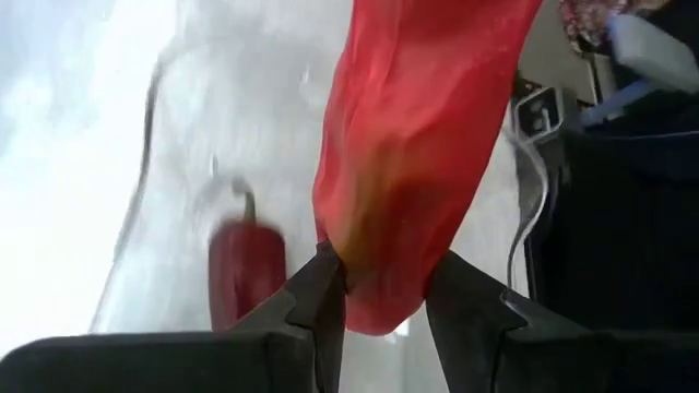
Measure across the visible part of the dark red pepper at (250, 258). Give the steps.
Real span: about 4.0 cm
Opposite edges: (209, 258), (284, 258)
Apparent span = 284 - 209 = 75 px
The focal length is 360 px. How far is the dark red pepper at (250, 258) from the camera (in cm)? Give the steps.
Depth = focal length * real span / apparent span = 360 * 4.0 / 75 = 19.2 cm
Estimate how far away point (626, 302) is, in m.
0.312
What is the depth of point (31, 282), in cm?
17.5
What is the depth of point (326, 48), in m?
0.283
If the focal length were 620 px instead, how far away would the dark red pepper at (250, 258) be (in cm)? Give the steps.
Depth = focal length * real span / apparent span = 620 * 4.0 / 75 = 33.1 cm
